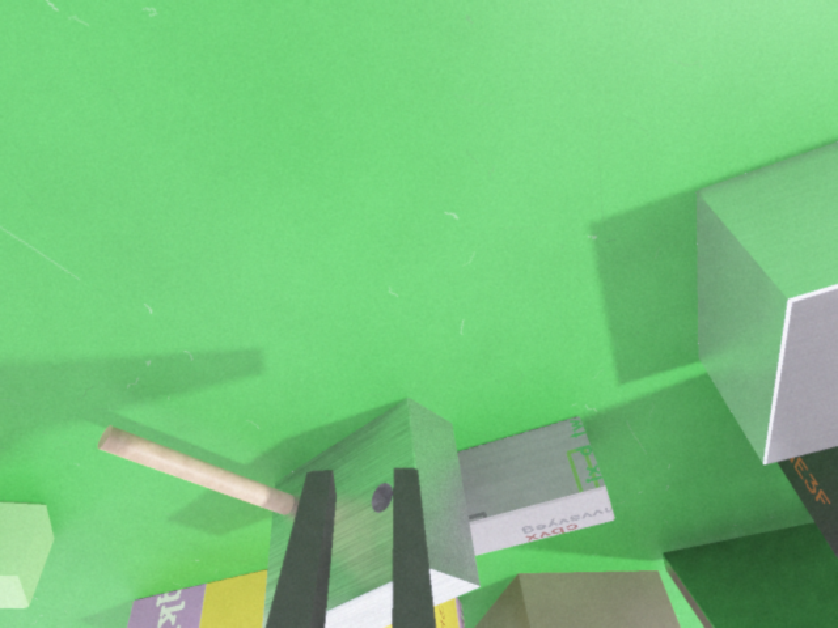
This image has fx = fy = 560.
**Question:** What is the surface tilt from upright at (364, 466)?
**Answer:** 0 degrees

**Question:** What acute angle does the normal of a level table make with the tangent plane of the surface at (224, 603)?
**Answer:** 0 degrees

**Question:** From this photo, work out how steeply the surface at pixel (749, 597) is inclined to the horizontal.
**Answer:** 48 degrees

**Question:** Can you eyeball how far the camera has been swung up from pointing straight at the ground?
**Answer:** 45 degrees

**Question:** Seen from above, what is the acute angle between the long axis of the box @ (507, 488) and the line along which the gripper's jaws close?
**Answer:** 21 degrees

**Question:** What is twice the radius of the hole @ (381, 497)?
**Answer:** 0.9 cm

